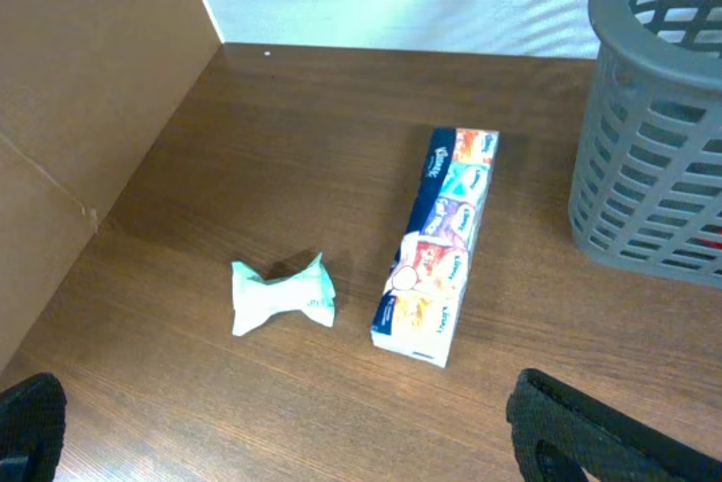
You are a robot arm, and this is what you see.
How far must the arm move sideways so the gripper is aligned with the colourful long box located at (413, 326) (m)? Round it. Just the number. Use signs: + is right.
0.11
Are my fingertips within 0.6 m of the basket located at (649, 194)? (yes/no)
yes
What is the forward (approach-axis) distance from the jaw tips to the colourful long box located at (413, 326) (m)? Round it. Just the number.
0.26
